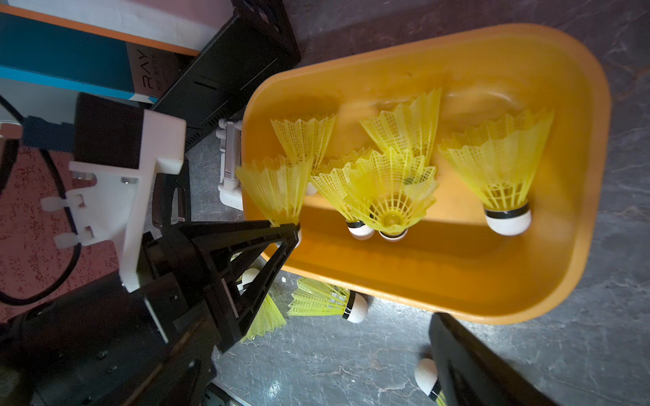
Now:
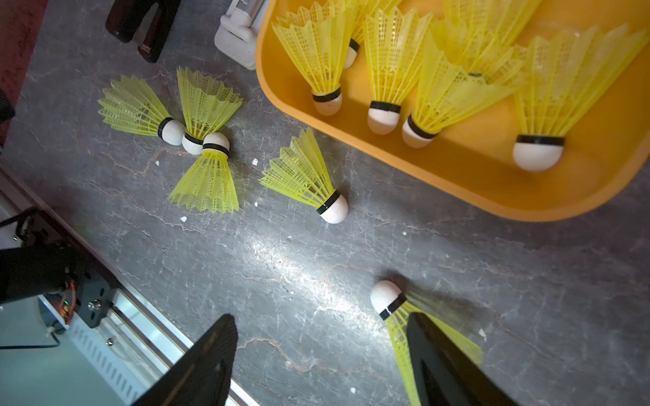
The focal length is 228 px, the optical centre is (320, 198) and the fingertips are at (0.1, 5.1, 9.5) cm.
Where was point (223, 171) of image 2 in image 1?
[265, 301]
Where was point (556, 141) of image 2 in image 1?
[519, 212]
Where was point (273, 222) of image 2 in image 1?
[315, 325]
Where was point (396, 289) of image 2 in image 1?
[434, 369]
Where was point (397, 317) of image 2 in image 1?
[442, 398]
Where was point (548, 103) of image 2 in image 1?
[489, 189]
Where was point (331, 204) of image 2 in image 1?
[351, 309]
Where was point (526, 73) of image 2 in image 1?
[457, 168]
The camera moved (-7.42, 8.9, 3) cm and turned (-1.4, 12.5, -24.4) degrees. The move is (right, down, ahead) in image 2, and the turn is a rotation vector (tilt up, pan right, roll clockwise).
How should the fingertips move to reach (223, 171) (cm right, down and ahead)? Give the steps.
Match in image 1: (265, 301)
Lens distortion: small, but non-square pixels can throw off triangulation
Depth by eye ~ 23.5 cm
Right of the camera ~ -10.0 cm
Down from the camera ~ -2.6 cm
Offset = (right, down, depth) - fingertips = (-10.0, -2.6, 23.5) - (0.1, 5.1, 9.5) = (-10.1, -7.7, 14.0) cm
Would closing now pinch that exact spot? no
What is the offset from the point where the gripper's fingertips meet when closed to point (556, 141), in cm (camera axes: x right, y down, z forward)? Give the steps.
Match in image 1: (519, 212)
Lens distortion: small
Without the rotation = (519, 212) rotated by (1.4, -12.5, 24.4) degrees = (427, 265)
Disparity in x = 427 - 556 = -129 px
Pixels from centre = 427 - 320 = 107 px
Depth = (focal length * move right - pixels from centre * move ahead) / disparity = (228 * (-7.42) - 107 * 3) / (-129) = (-1691.76 - 321) / (-129) = -2012.76 / (-129) = 15.6 cm
Right of the camera ~ 16.2 cm
Down from the camera ~ -3.6 cm
Offset = (right, down, depth) - fingertips = (16.2, -3.6, 15.6) - (0.1, 5.1, 9.5) = (16.1, -8.7, 6.1) cm
Would closing now pinch that exact spot? no
